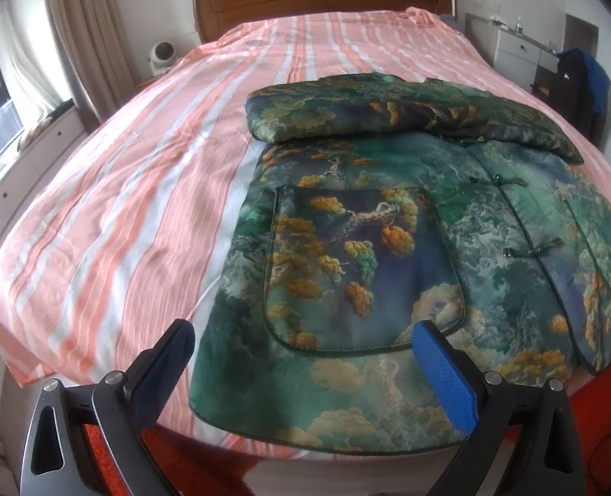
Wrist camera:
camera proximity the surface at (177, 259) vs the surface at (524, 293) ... the surface at (524, 293)
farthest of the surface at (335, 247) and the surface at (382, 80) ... the surface at (382, 80)
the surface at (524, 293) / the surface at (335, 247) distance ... 163 mm
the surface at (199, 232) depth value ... 251 mm
